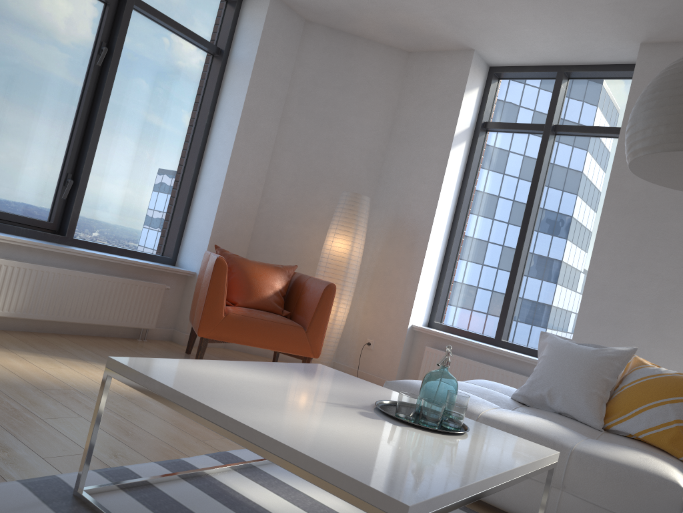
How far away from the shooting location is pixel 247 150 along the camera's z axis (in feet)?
16.5

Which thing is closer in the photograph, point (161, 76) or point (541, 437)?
point (541, 437)

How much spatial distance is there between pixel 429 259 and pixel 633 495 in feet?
9.80

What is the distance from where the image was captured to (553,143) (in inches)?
196

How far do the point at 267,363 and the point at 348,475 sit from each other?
3.81ft

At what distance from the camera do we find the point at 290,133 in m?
5.27

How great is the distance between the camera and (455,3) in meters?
4.34

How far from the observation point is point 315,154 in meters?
5.30

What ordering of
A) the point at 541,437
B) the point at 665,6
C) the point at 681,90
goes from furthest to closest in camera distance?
1. the point at 665,6
2. the point at 541,437
3. the point at 681,90

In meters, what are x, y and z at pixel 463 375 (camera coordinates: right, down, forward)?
(0.96, 0.93, 4.66)

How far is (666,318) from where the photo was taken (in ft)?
12.7

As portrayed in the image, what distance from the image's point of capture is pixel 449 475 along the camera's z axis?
145 cm

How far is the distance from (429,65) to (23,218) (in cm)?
352

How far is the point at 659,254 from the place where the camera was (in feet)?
13.0

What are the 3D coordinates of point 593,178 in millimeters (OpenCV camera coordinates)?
(2024, -630, 4756)

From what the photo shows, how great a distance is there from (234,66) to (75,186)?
5.53ft

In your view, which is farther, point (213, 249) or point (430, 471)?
point (213, 249)

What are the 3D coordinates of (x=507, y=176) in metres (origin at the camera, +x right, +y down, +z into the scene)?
(1.45, -0.70, 5.18)

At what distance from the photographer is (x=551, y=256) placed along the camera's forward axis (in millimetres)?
4845

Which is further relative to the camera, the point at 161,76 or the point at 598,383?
the point at 161,76

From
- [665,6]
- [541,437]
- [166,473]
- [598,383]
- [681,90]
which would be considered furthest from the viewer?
[665,6]

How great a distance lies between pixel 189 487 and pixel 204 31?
406 centimetres

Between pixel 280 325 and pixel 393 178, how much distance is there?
1950 mm
